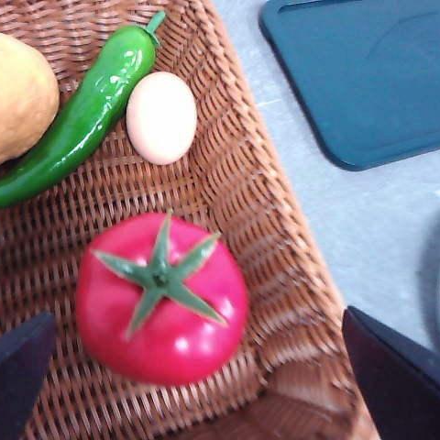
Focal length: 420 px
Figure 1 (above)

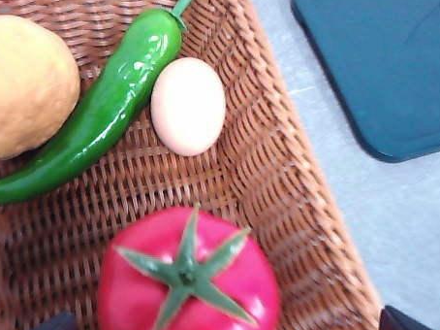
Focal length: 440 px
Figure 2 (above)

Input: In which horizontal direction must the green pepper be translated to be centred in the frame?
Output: right
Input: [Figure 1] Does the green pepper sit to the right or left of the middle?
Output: left
